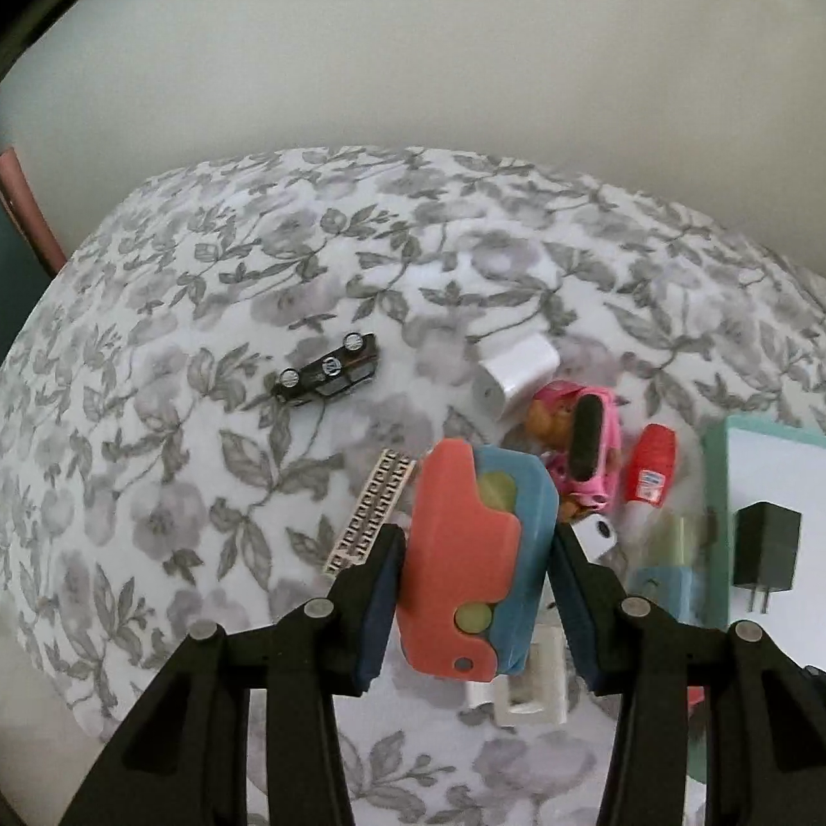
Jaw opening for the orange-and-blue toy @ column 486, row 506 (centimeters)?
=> 3.9
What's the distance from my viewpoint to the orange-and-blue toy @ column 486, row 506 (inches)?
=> 4.2
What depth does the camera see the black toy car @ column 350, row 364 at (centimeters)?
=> 22.4
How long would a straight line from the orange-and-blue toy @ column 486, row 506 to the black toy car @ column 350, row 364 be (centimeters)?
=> 15.3
